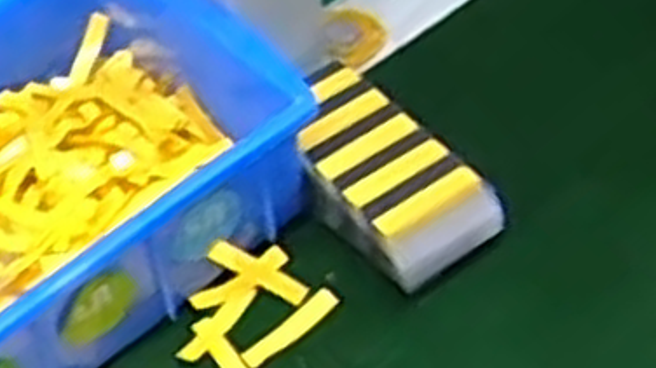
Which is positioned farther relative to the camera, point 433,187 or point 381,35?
point 381,35

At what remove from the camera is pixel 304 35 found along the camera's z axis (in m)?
0.46

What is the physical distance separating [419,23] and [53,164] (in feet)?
0.54

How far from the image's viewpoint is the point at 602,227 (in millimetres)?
439

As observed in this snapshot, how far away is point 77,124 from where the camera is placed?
17.82 inches

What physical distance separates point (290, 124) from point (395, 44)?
117mm

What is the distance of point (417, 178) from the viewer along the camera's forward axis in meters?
0.44

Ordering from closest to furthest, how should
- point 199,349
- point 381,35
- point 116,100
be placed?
point 199,349 < point 116,100 < point 381,35

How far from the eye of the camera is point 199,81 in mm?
460

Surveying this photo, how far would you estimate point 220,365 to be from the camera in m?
0.41

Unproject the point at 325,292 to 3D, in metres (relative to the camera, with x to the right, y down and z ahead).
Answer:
(-0.001, 0.038, 0.427)

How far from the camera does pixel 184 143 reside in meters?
0.44

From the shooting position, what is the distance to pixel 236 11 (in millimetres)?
428

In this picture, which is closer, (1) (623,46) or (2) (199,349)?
(2) (199,349)

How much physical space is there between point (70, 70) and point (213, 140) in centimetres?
7.5

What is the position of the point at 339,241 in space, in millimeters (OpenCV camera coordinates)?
(4, 20, 435)

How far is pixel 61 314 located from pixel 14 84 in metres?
0.13

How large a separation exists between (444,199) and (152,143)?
0.351 ft

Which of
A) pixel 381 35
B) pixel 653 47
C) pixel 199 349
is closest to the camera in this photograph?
pixel 199 349

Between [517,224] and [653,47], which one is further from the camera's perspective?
[653,47]

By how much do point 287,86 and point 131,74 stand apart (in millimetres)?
96

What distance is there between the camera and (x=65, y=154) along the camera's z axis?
438 mm

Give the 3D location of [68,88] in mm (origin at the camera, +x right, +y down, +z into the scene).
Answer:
(-102, -38, 472)
